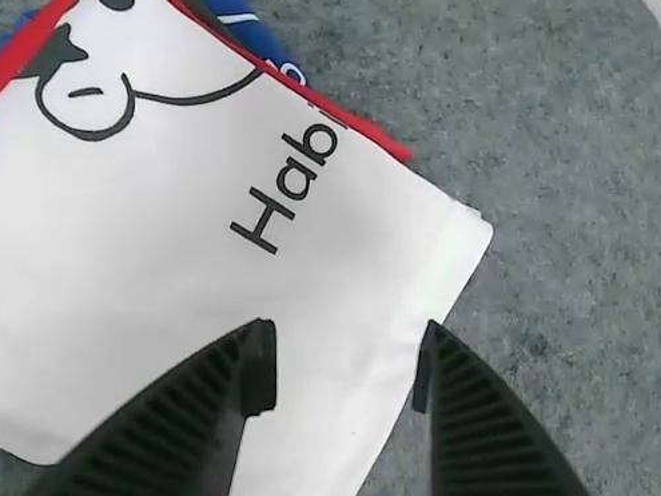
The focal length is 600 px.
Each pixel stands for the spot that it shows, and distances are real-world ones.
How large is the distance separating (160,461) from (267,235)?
0.124 m

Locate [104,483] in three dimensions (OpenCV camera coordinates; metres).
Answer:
(-0.031, 0.032, 0.083)

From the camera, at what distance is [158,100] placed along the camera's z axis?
20.3cm

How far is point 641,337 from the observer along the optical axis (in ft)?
1.102

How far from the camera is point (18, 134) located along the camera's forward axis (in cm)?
18.3

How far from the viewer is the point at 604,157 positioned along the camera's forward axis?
35.6cm

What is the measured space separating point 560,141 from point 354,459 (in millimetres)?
229

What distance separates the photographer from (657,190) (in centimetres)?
36.2

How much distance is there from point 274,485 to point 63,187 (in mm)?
116

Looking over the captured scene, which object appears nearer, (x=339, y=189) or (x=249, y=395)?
(x=249, y=395)

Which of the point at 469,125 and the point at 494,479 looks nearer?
the point at 494,479

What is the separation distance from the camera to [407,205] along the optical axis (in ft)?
0.726

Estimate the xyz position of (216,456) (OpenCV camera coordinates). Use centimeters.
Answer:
(-1.8, 3.4, 9.9)

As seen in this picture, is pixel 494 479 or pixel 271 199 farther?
pixel 271 199

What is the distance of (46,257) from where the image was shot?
0.590ft

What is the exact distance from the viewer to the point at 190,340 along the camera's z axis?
0.194 metres

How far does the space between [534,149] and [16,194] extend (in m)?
0.265
